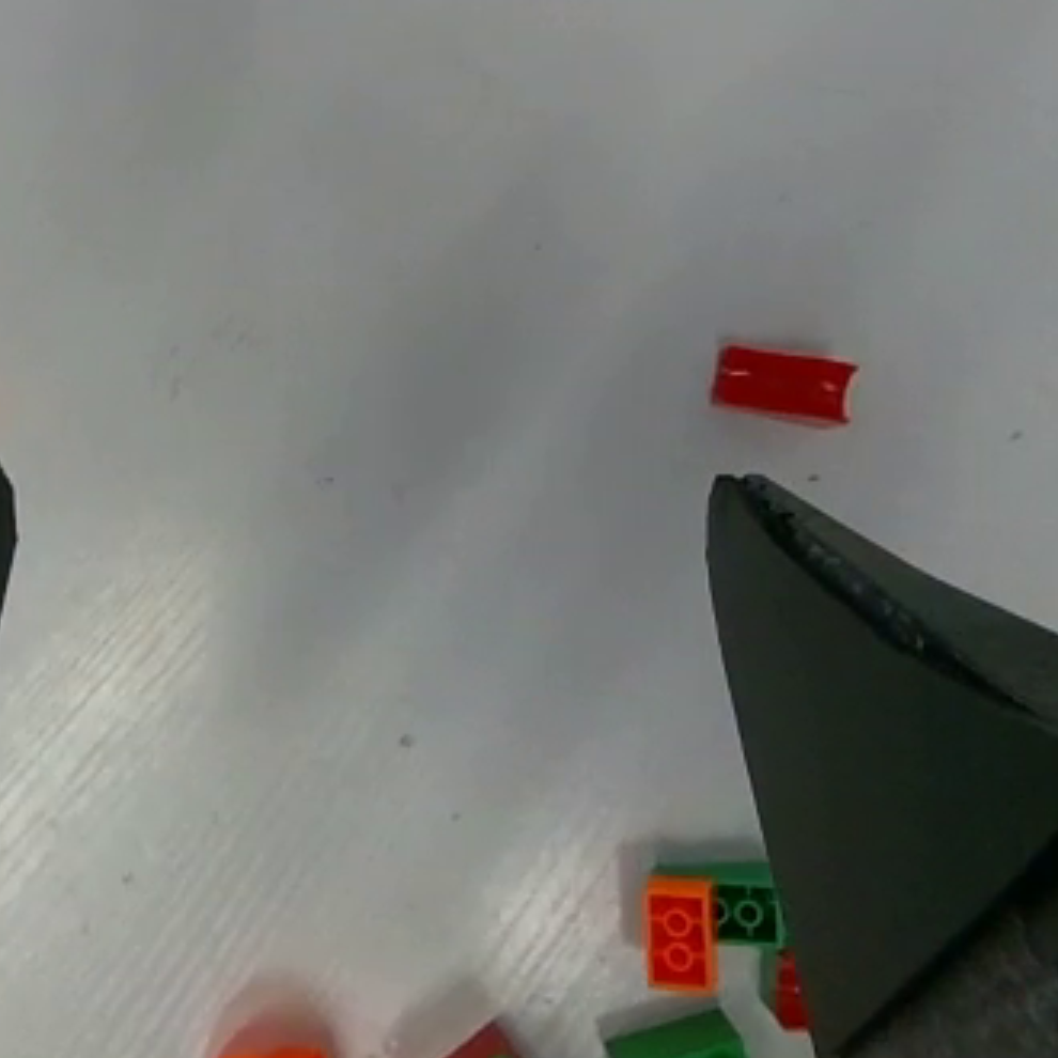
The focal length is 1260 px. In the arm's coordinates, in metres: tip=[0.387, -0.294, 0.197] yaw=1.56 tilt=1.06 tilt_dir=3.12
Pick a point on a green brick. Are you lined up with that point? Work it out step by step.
Green brick: at (748, 905)
Spot straight below the gripper: (371, 536)
Gap right in the image: about 0.094 m
Gap up in the image: about -0.089 m
Image right, in the arm's axes = (cos(yaw), sin(yaw)) = (cos(1.56), sin(1.56)) = (0.011, 1.000)
Image up, in the arm's axes = (-sin(yaw), cos(yaw)) = (-1.000, 0.011)
Move = gap right * image right + gap up * image up = 0.094 * (0.011, 1.000) + (-0.089) * (-1.000, 0.011) = (0.090, 0.093) m
Target = tip + move = (0.387, -0.294) + (0.090, 0.093) = (0.477, -0.201) m
Distance to move = sqrt(0.090^2 + 0.093^2) = 0.129 m
Lined up (within 0.02 m)? 0.129 >= 0.02, so no
